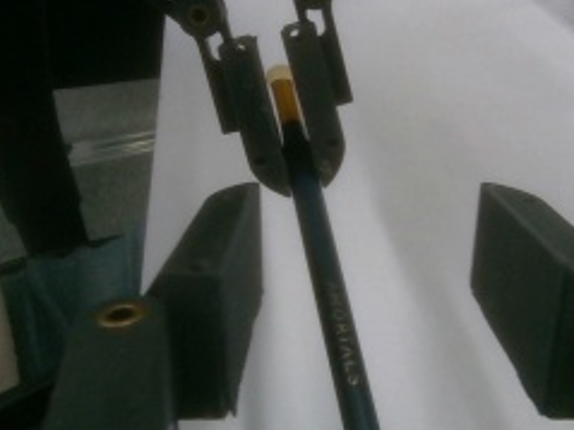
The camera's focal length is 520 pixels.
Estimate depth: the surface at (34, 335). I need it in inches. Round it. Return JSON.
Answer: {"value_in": 11}
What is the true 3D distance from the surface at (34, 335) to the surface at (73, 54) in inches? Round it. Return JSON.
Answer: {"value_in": 57}
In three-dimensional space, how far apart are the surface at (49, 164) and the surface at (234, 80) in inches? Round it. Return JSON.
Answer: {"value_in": 14}
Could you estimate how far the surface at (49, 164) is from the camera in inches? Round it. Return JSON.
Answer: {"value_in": 17}
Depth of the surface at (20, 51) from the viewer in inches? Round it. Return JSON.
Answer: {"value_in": 14}
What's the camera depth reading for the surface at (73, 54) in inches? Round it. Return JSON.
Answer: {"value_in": 60}
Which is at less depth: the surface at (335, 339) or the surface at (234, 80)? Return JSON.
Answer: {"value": "surface at (335, 339)"}
